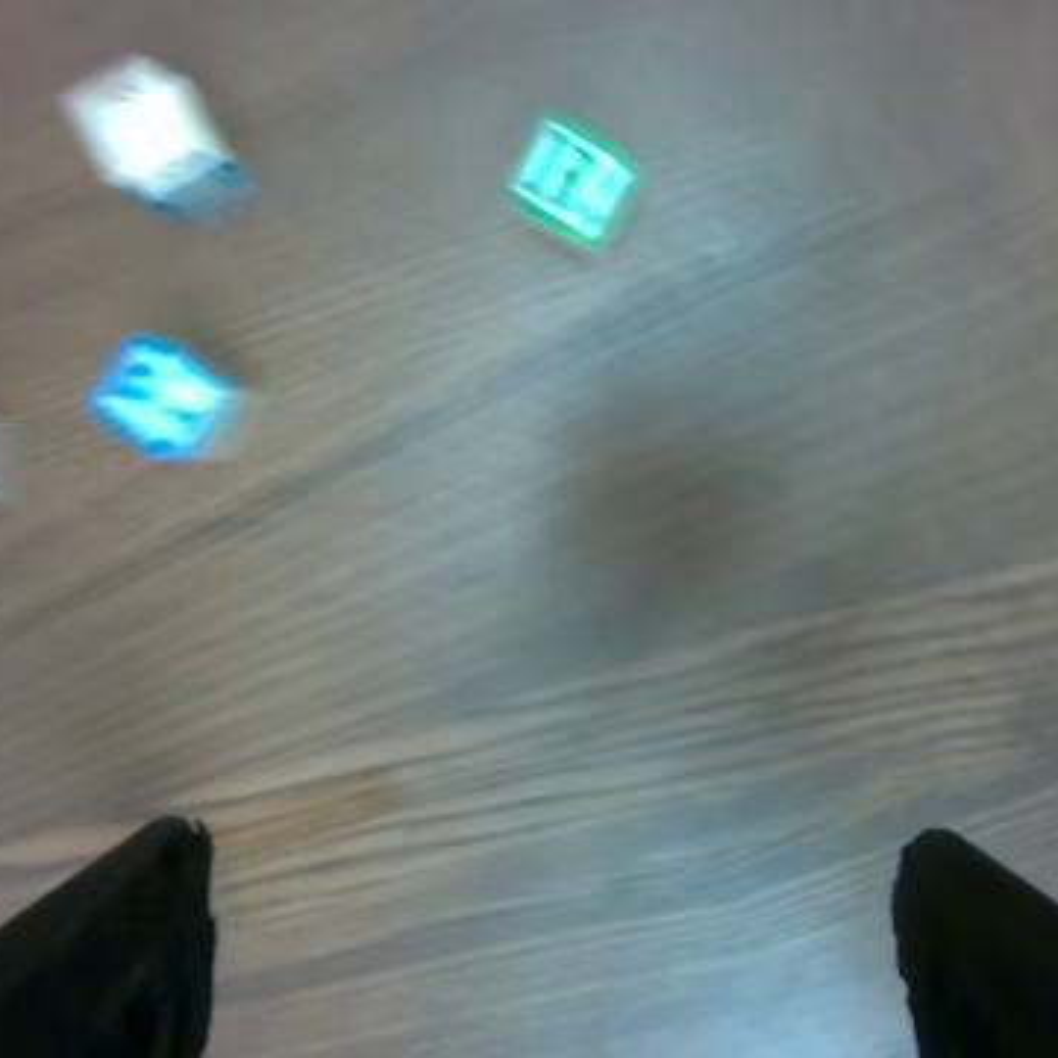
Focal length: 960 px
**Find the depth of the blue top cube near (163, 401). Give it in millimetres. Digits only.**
300

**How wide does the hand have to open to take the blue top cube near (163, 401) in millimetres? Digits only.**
41

